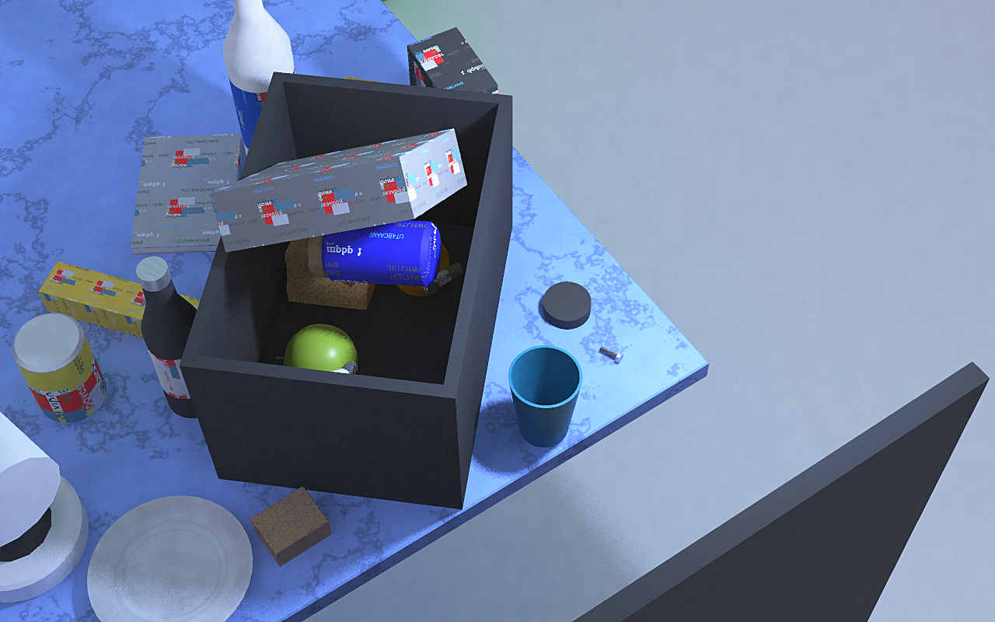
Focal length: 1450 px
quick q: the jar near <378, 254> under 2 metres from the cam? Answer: yes
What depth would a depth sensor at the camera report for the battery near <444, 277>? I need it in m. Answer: Around 1.60 metres.
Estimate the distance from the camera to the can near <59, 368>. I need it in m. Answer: Maybe 1.48 metres.
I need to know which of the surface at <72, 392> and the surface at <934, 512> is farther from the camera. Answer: the surface at <934, 512>
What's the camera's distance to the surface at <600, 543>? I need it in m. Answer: It's 2.35 metres away.
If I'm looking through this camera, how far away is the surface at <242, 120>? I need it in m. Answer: Close to 1.69 metres.
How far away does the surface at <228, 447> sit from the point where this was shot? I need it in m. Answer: Its depth is about 1.46 metres.
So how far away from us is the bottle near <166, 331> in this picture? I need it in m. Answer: 1.44 metres.
